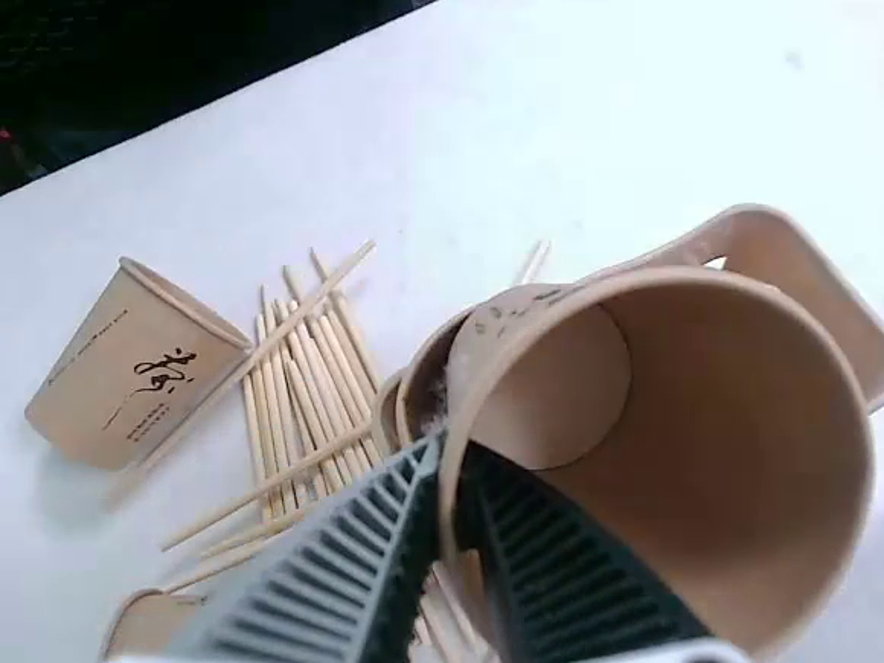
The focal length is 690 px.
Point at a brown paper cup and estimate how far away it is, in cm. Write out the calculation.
Position in the image: (150, 349)
Opposite edges: (72, 339), (186, 412)
Apparent size = sqrt((186 - 72)**2 + (412 - 339)**2) = 135 px
Physical size ~ 6.2 cm
Depth = focal length * physical size / apparent size = 690 * 6.2 / 135 = 31.7 cm
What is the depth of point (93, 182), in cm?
37.4
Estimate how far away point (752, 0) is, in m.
0.395
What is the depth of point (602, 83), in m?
0.384
